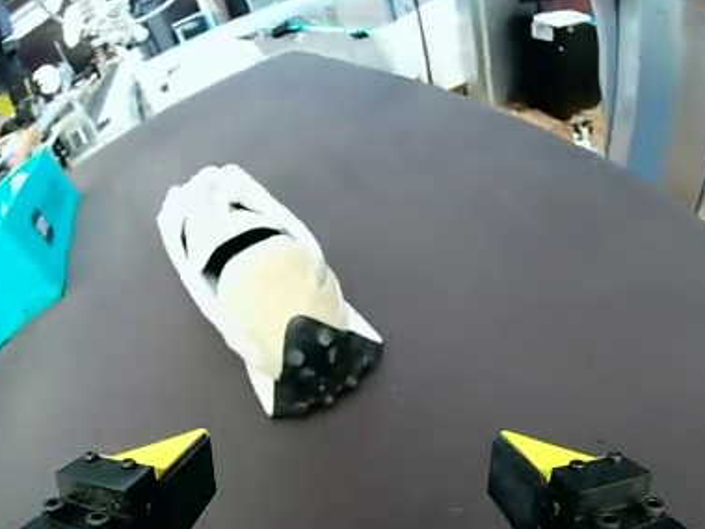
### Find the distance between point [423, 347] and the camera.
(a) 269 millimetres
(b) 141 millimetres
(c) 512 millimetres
(a) 269 millimetres

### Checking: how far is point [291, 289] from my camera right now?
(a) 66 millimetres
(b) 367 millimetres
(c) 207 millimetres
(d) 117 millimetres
(c) 207 millimetres

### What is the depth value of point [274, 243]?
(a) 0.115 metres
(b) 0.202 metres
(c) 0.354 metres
(b) 0.202 metres

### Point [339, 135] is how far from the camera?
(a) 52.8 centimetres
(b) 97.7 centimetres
(a) 52.8 centimetres

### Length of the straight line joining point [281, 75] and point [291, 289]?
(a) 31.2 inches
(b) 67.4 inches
(a) 31.2 inches

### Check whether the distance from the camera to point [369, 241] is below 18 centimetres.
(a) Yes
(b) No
(b) No

